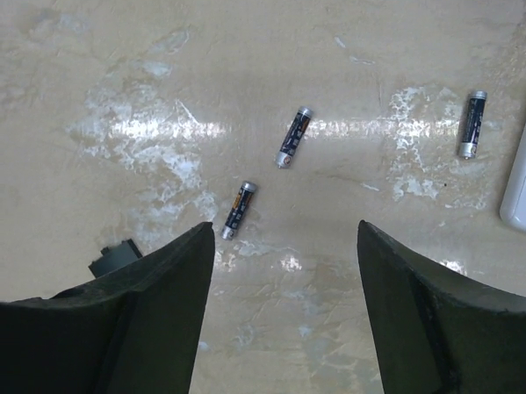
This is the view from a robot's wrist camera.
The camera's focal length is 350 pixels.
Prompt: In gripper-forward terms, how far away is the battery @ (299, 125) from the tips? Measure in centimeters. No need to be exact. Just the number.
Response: 10

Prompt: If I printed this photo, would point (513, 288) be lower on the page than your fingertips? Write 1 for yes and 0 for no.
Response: 1

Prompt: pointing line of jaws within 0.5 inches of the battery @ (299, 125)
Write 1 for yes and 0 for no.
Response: 0

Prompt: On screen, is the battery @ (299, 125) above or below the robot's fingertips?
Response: above

